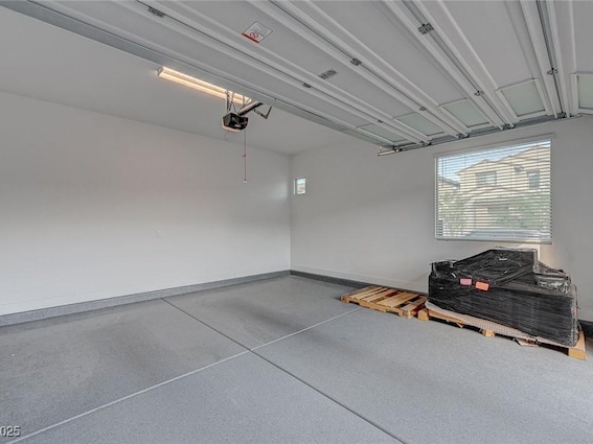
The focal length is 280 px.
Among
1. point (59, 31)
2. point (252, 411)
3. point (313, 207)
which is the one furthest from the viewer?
point (313, 207)

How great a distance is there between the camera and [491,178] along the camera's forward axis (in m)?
3.93

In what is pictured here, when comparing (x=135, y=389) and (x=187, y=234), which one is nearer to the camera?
(x=135, y=389)

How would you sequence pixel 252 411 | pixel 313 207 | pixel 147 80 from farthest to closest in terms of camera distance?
pixel 313 207
pixel 147 80
pixel 252 411

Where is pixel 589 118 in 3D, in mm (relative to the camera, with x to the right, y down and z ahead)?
(3369, -1192, 3205)

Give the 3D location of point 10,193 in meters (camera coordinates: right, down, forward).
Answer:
(-3.81, -0.38, 3.69)

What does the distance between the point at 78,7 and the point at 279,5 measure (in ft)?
3.83

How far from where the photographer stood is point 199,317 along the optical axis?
12.9 ft

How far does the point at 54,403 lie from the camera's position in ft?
6.78

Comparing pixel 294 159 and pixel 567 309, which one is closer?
pixel 567 309

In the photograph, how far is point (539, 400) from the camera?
2060 mm

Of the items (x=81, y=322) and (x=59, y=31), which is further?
(x=81, y=322)

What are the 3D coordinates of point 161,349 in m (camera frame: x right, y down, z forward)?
(-1.43, 1.35, 2.93)

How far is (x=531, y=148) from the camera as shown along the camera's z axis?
3608mm

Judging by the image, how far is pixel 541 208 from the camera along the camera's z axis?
11.6 ft

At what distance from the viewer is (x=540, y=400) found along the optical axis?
206cm

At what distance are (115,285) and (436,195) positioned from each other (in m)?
5.40

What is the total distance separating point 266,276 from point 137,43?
5.22m

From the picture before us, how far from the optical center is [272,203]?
6.71 meters

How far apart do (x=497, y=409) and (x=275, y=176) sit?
572cm

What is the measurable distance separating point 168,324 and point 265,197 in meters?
3.62

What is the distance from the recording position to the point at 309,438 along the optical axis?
172 cm

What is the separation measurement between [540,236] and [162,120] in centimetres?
576
